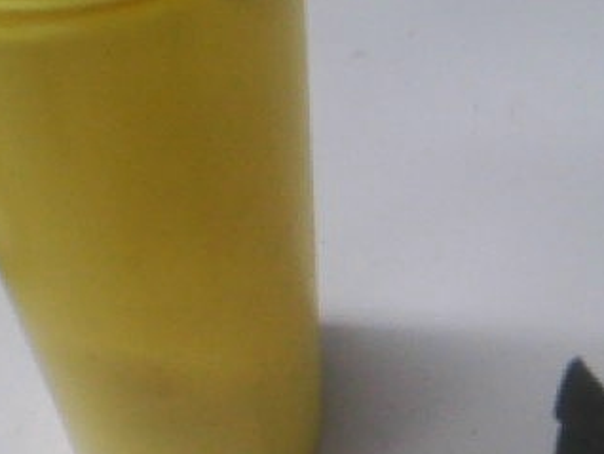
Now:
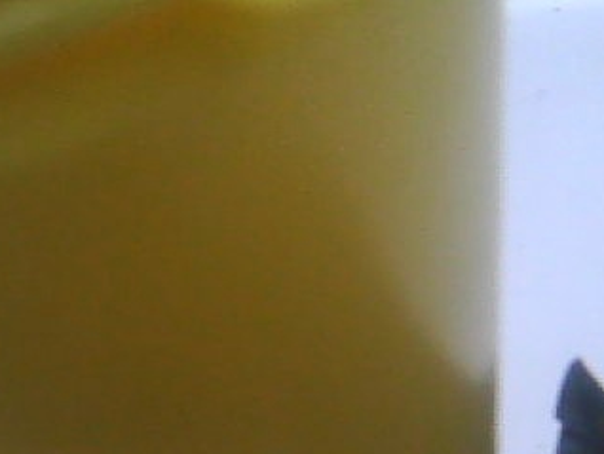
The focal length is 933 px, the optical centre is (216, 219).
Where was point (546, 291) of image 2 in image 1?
[387, 168]
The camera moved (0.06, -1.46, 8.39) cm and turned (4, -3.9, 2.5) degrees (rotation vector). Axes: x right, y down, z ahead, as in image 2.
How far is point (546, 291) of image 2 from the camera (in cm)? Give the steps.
Match in image 1: (387, 168)
Lens distortion: small
With the camera's turn undone = (387, 168) rotated by (-4, 3.9, -2.5) degrees = (452, 224)
Disparity in x = 452 - 546 = -94 px
Pixels from centre = 452 - 216 = 236 px
Depth = (focal length * move right - pixels from centre * move ahead) / disparity = (933 * 0.06 - 236 * 8.39) / (-94) = (55.98 - 1980.04) / (-94) = -1924.06 / (-94) = 20.5 cm
